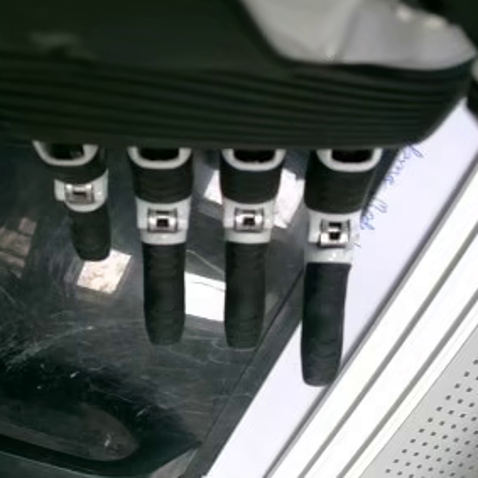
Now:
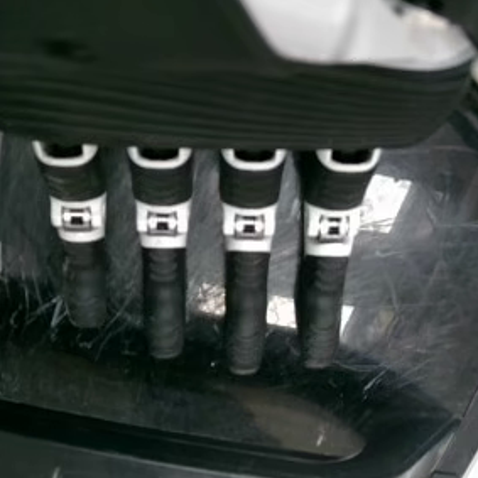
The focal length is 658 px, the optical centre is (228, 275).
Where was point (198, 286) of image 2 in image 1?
[32, 340]
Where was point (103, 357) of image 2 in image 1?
out of view
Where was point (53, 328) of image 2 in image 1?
out of view
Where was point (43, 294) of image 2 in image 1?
out of view
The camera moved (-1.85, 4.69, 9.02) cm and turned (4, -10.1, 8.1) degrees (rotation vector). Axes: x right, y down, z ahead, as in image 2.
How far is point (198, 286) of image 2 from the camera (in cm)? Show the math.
Match in image 1: (32, 340)
Lens distortion: too large to triangulate
Depth by eye ≈ 16.2 cm
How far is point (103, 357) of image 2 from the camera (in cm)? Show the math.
Match in image 1: out of view, so can't triangulate
Depth by eye ≈ 17.0 cm
